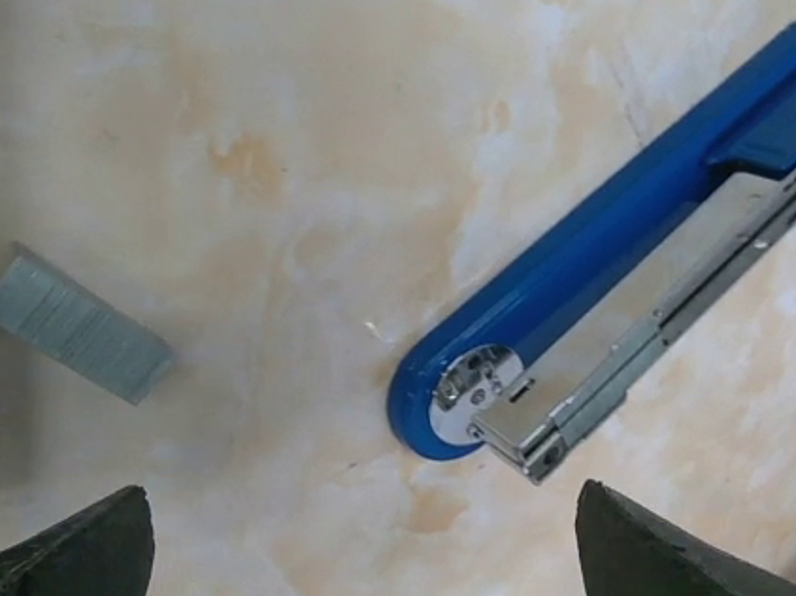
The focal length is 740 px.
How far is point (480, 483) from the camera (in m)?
0.216
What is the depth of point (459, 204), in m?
0.168
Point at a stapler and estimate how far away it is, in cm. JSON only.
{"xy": [521, 374], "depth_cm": 17.4}
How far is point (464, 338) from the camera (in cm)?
17.7
